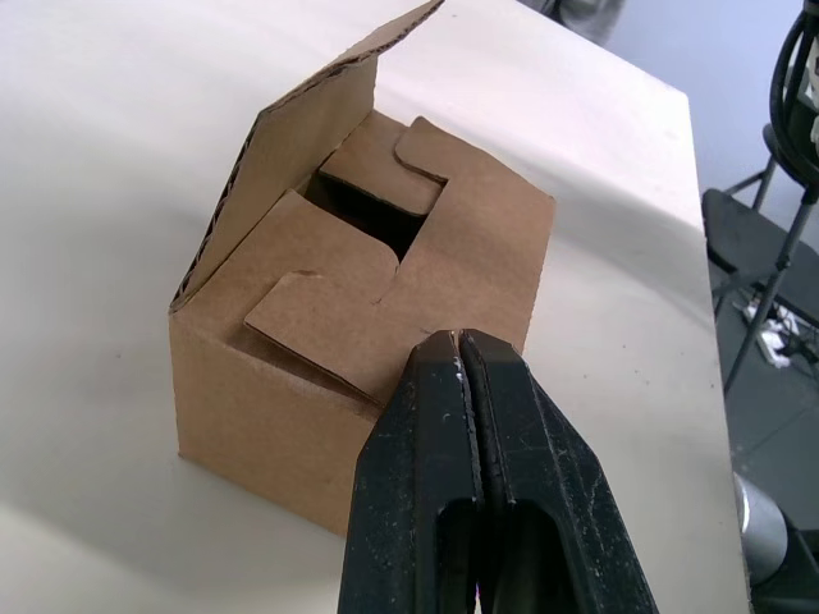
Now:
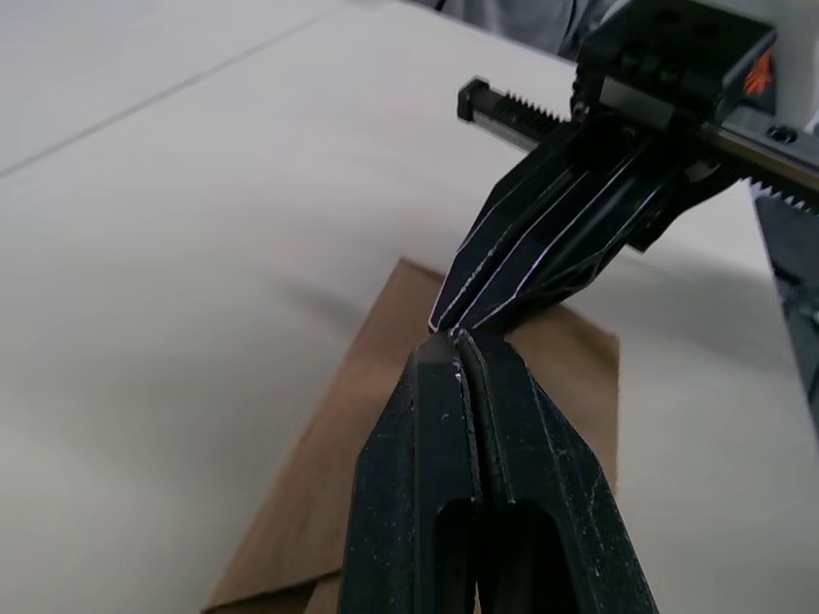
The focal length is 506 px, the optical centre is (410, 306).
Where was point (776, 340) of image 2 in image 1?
[703, 283]
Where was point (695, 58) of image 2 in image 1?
out of view
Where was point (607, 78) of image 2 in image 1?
out of view
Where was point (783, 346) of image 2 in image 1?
[709, 288]
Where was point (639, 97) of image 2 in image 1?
out of view
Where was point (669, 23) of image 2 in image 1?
out of view
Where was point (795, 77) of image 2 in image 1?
out of view
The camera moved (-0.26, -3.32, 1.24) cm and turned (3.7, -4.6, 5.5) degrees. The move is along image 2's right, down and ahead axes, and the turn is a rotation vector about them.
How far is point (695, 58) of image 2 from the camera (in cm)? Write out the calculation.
Match in image 1: out of view, so can't triangulate
Estimated depth ≈ 11.3 cm
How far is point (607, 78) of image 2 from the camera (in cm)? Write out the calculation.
Match in image 1: out of view, so can't triangulate
Estimated depth ≈ 12.3 cm
